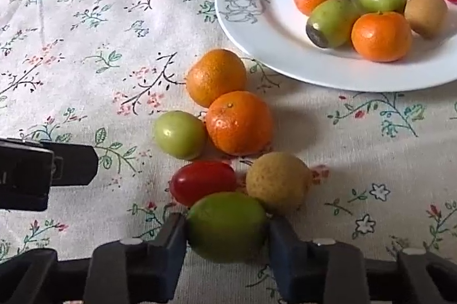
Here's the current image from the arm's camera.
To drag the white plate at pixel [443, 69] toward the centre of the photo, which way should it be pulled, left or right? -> left
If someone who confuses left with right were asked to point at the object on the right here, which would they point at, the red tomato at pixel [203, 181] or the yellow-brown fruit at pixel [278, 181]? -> the red tomato
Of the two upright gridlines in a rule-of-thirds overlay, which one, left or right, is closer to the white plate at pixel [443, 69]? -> right
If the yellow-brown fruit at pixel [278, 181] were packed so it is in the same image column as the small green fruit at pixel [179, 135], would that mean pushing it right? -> no
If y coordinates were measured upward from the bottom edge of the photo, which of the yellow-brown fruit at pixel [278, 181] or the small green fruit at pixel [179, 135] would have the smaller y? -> the yellow-brown fruit
